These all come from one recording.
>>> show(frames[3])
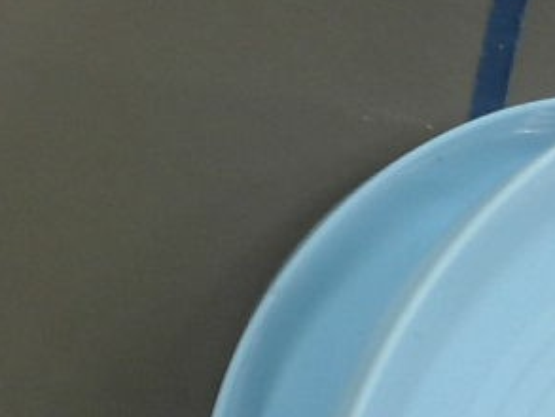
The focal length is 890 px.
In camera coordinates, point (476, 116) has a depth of 9 inches.
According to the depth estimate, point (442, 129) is 9 inches from the camera.
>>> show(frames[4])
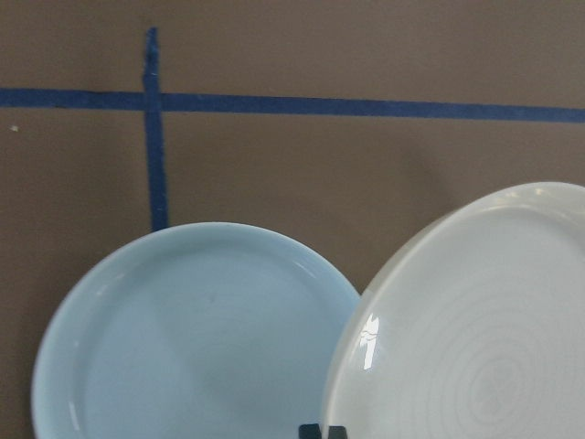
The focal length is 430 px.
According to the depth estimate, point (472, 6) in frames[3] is 9 inches from the camera.
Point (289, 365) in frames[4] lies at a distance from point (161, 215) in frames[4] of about 4 inches.
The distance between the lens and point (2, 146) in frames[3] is 8 inches.
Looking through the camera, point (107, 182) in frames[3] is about 8 inches away.
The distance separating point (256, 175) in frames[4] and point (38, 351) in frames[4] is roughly 6 inches.
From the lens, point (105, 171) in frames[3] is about 8 inches away.
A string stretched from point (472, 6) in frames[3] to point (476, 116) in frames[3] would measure 1 inch.
